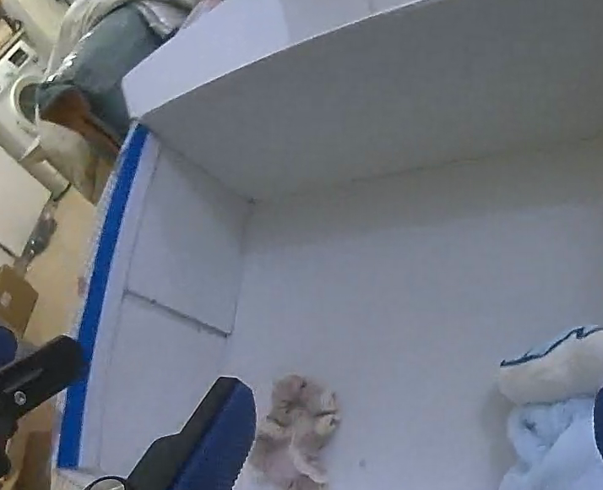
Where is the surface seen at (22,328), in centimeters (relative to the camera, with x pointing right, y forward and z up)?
(-123.0, 199.9, -34.1)

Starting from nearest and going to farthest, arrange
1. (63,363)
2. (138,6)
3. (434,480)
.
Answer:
(63,363)
(434,480)
(138,6)

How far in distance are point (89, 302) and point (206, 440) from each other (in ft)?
0.73

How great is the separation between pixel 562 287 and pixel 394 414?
0.373ft

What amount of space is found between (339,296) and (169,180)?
0.14m

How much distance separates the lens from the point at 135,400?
302 mm

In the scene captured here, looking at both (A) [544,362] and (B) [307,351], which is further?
(B) [307,351]

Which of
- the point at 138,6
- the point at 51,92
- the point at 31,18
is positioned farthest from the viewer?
the point at 31,18

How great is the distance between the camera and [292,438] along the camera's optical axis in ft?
0.96

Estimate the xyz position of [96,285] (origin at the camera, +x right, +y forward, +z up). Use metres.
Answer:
(-0.124, 0.294, -0.023)

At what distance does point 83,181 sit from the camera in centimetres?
89.9

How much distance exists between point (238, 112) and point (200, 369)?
17.2 cm

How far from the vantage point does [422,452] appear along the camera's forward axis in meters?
0.25

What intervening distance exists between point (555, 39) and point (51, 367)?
0.840 feet

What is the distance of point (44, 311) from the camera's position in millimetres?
2026

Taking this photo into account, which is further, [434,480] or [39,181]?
[39,181]

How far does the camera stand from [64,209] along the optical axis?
8.647 ft

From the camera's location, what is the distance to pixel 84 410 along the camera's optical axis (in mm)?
271

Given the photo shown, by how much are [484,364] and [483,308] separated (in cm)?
3.1

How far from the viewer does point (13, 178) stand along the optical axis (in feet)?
8.45

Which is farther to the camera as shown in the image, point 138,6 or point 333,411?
point 138,6

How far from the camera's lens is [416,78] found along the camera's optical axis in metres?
0.25

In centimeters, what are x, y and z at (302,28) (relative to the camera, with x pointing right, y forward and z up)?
(-0.7, 48.2, 21.2)
